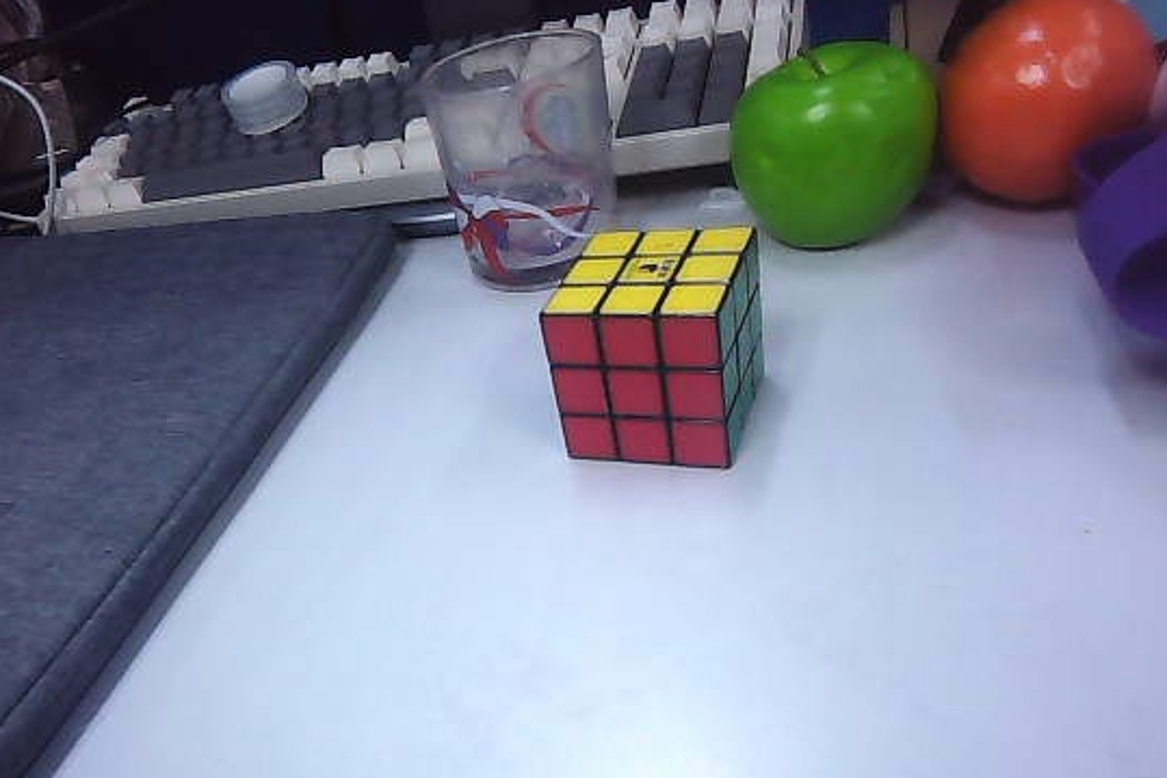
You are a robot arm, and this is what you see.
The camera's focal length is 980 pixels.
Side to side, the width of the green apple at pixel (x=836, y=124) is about 7.6 cm.
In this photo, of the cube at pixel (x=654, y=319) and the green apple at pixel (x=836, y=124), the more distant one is the green apple.
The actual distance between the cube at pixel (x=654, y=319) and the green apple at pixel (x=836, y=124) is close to 14.6 cm.
